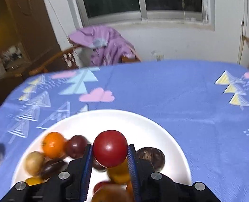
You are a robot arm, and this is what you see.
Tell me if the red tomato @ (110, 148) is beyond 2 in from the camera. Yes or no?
yes
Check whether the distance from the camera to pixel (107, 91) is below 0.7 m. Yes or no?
yes
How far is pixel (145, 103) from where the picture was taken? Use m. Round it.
approx. 0.31 m
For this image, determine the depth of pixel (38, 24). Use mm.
approx. 932 mm
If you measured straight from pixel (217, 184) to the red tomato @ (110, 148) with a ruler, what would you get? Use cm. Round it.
approx. 18 cm
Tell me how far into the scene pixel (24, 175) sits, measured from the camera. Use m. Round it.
approx. 0.17 m
